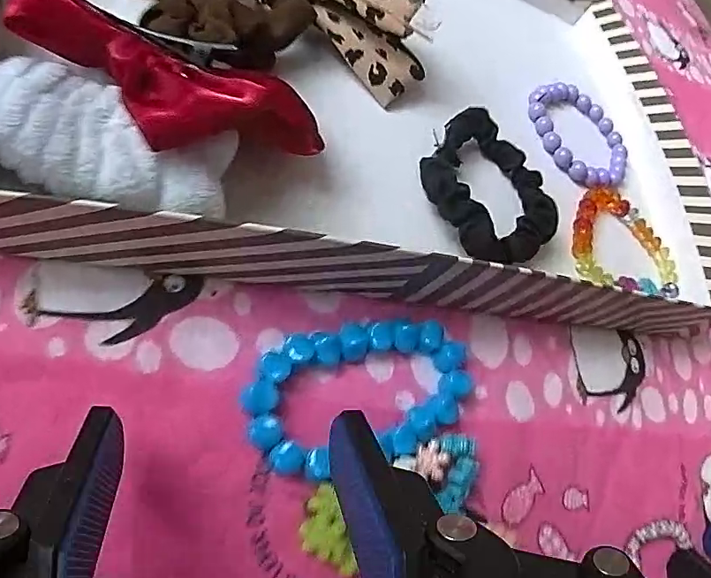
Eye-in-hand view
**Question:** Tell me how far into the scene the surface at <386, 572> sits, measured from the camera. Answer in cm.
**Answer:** I'd estimate 7.8 centimeters.

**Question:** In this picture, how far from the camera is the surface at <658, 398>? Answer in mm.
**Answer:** 219 millimeters from the camera.

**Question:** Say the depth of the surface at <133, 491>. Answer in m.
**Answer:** Somewhere near 0.126 meters.

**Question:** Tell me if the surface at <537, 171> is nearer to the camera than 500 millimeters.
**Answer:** Yes

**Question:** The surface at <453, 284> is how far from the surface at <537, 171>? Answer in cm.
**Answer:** Straight line: 10.6 centimeters.

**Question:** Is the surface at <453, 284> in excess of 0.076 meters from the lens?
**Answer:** Yes

